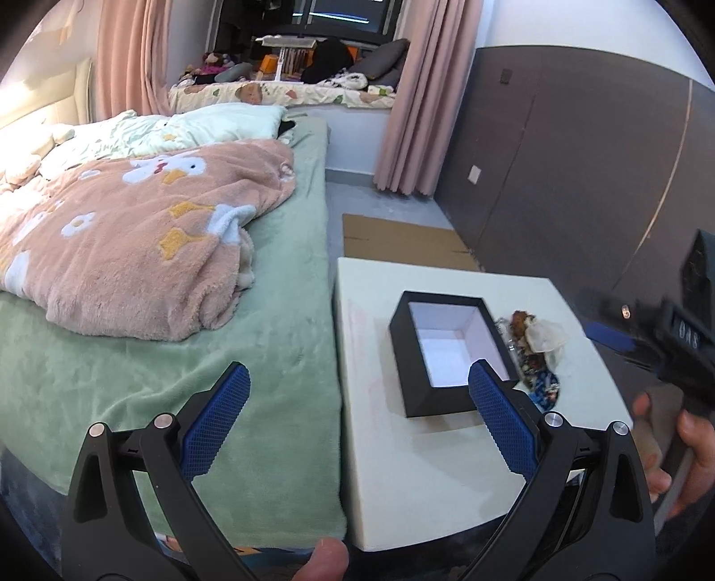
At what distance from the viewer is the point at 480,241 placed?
4.283 feet

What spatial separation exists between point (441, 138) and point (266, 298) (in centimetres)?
163.9

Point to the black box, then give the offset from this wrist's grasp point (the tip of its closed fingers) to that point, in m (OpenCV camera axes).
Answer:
(452,353), offset (0.112, 0.044, 0.175)

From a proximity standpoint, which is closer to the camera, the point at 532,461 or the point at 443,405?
the point at 532,461

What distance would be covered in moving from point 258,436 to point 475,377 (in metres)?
0.188

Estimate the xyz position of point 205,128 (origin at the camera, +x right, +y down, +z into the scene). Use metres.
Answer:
(-0.456, -0.474, 0.633)

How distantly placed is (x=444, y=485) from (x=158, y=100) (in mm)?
2147

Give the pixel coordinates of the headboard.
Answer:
[40,103]

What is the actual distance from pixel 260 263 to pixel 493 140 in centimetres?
136.7

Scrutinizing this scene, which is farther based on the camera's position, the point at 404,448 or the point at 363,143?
the point at 363,143

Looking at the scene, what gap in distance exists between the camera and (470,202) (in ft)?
4.603

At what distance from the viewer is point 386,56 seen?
4.640ft

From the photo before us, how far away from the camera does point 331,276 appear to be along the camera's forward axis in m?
0.441

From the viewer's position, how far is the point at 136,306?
210mm

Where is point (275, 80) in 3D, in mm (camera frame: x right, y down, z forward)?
(-525, -1318, 1333)

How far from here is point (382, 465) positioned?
7.75 inches

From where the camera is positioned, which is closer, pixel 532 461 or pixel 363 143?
pixel 532 461

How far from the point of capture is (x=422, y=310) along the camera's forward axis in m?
0.291

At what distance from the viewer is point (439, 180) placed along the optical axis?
1.791 meters
